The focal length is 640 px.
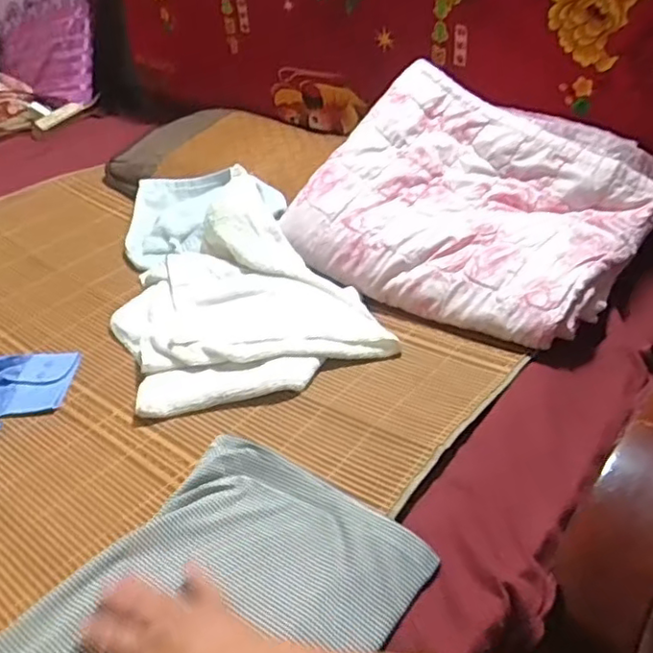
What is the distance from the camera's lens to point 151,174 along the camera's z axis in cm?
121.0

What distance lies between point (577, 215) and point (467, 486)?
451 millimetres

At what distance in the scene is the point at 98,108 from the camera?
1.607 meters

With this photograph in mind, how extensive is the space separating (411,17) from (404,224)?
0.378m

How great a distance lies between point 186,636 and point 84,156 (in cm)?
123.8

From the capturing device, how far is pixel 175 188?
1.136 m

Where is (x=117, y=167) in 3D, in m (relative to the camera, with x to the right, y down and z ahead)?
(-0.408, -0.310, 1.270)

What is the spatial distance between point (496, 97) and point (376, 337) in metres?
0.452

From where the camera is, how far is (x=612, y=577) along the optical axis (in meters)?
0.477

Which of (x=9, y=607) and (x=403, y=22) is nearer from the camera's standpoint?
(x=9, y=607)

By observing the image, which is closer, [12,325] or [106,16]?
[12,325]

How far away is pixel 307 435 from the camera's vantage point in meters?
0.697

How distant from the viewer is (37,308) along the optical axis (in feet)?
3.192

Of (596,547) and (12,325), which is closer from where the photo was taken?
(596,547)

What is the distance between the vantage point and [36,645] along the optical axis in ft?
1.716

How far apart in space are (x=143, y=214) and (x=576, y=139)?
2.297 ft

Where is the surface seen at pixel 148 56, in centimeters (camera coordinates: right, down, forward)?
(-40.5, -61.5, 147.7)

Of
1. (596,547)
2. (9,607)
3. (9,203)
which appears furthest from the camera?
(9,203)

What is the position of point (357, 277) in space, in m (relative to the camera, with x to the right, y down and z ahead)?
(0.043, -0.068, 0.888)

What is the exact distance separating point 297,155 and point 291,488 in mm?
694

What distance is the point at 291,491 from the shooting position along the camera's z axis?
63.3 cm

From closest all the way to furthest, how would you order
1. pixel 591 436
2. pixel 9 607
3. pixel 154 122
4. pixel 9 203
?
1. pixel 9 607
2. pixel 591 436
3. pixel 9 203
4. pixel 154 122

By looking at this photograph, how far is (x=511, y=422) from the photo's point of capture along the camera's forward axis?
685mm
